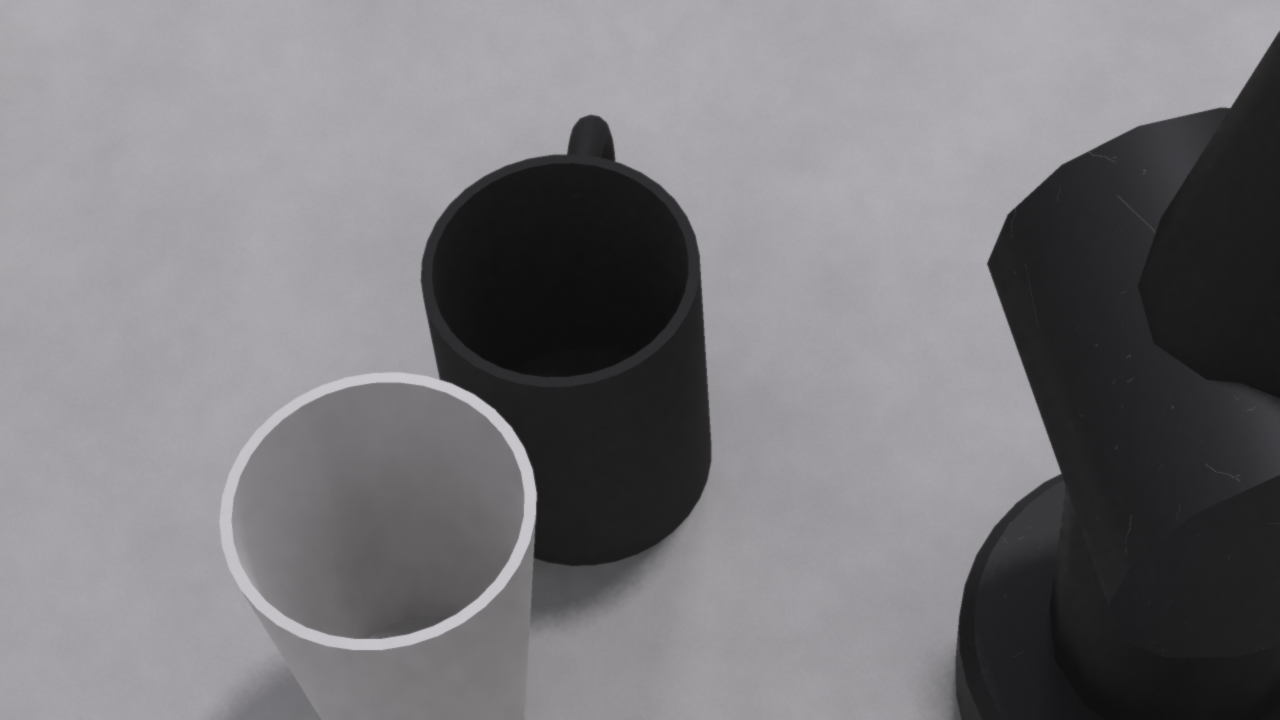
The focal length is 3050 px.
- quick check: the point at (1252, 610) or the cup at pixel (389, 548) closer to cam?
- the point at (1252, 610)
- Tell me if the mug at pixel (574, 308) is beyond 70 centimetres from the camera.
- yep
- Tell me how far into the scene the point at (552, 402) sits, measured from the camera. A rough figure will do. Spell it out.
- eighty centimetres
- what depth is the point at (347, 598) at
A rough figure will do. Spell it out.
- eighty-five centimetres
- What is the distance between the camera and the point at (491, 267)? A rough figure will do. Spell it out.
- eighty-six centimetres
- Does the point at (1112, 185) or the point at (624, 663) sit farther from the camera?
- the point at (624, 663)
- Checking: how far is the point at (604, 145) from my camera right now? A rough figure will do. Spell it out.
- eighty-seven centimetres
- How far is the mug at pixel (574, 308) located from the cup at pixel (389, 548)? A rough figure will do. Spell it out.
- ten centimetres
